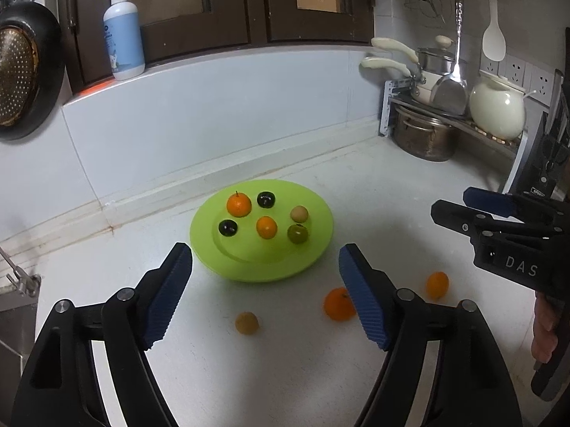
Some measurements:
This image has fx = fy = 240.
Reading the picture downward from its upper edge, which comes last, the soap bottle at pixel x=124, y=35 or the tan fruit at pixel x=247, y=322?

The tan fruit

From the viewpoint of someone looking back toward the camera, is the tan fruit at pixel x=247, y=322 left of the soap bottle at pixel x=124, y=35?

Yes

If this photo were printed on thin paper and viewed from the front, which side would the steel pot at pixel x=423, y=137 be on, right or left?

Right

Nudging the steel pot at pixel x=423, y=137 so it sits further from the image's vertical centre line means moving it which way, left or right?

Right

